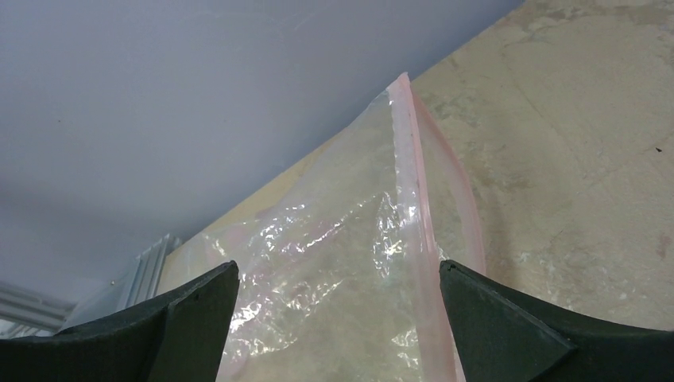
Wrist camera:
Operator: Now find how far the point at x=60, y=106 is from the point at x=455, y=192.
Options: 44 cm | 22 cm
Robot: 44 cm
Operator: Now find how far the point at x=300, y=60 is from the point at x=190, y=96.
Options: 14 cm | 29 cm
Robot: 14 cm
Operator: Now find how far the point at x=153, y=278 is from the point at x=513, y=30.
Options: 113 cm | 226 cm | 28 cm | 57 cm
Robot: 57 cm
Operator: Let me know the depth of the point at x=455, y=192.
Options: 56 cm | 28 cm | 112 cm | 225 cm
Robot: 28 cm
